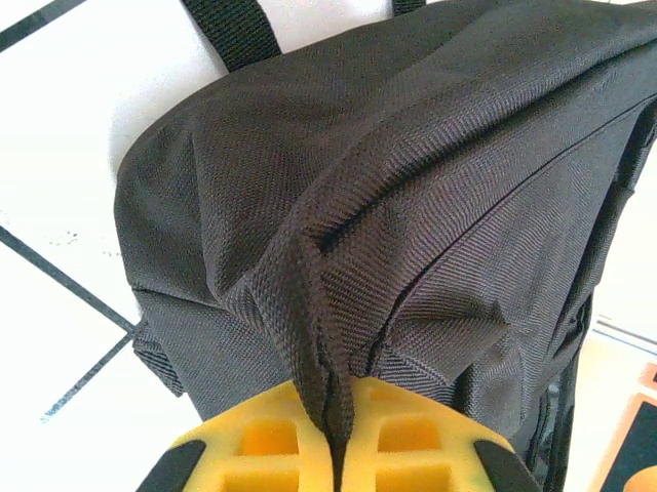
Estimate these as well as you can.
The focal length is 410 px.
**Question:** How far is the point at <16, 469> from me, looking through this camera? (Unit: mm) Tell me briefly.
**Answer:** Depth: 153 millimetres.

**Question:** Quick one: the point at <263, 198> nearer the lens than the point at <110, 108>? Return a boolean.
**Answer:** True

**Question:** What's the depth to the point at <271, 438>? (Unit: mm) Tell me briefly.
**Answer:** Approximately 73 millimetres.

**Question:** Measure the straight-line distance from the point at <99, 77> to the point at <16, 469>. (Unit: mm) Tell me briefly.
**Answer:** Somewhere around 148 millimetres.

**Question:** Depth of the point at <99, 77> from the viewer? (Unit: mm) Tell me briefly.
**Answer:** Close to 132 millimetres.

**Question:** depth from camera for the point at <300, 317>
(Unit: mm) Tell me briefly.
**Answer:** About 76 millimetres.

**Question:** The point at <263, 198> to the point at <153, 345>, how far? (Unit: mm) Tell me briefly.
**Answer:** Best guess: 80 millimetres.

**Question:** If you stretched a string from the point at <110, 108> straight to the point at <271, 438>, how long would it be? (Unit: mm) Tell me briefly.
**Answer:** Looks like 122 millimetres.

